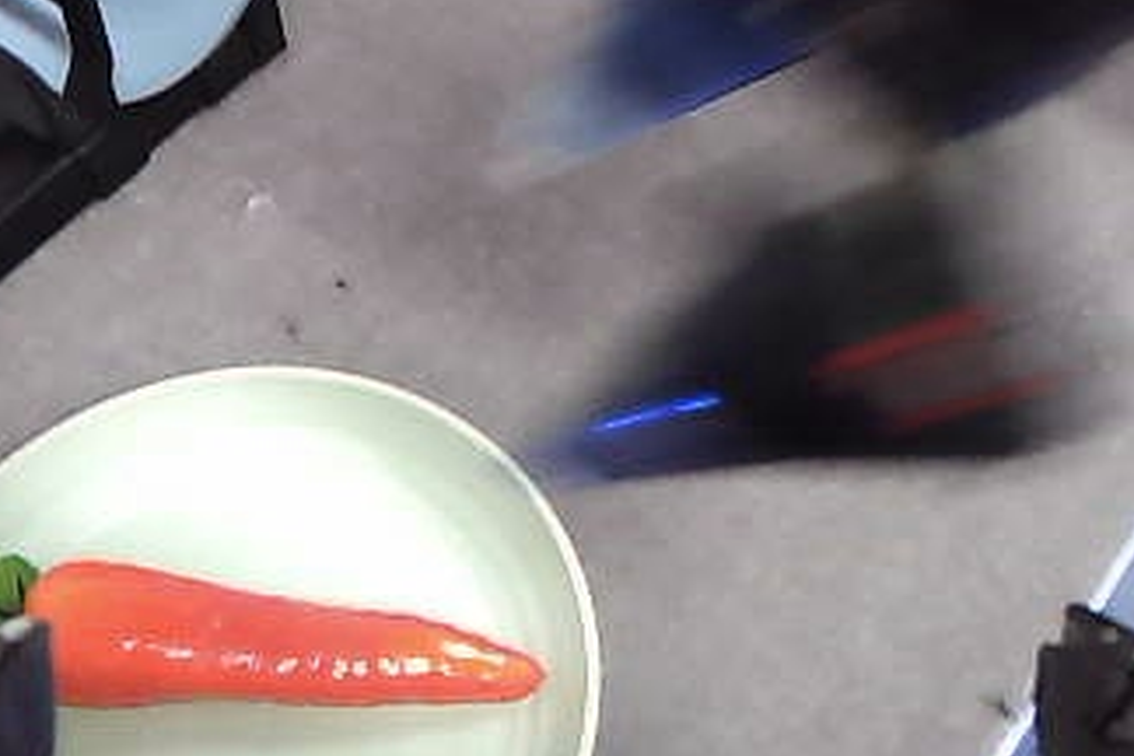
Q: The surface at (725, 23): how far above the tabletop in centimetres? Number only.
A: 23.4
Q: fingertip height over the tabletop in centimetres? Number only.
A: 30.6
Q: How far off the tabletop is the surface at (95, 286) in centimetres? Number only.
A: 0.0
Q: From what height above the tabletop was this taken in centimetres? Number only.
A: 43.1
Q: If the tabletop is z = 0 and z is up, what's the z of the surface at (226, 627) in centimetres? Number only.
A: 3.2
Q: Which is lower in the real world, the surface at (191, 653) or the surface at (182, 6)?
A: surface at (191, 653)
